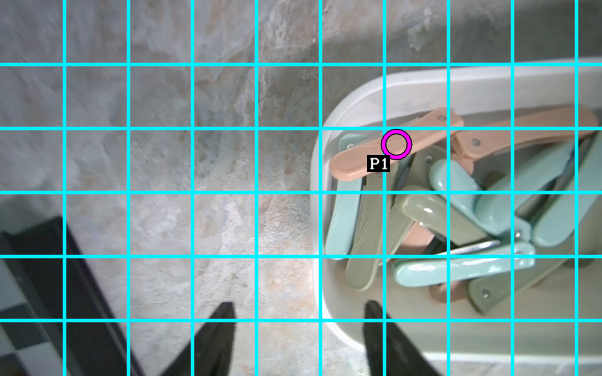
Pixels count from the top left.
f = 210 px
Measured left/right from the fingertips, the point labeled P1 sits 72 millimetres to the right.
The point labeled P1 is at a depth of 154 millimetres.
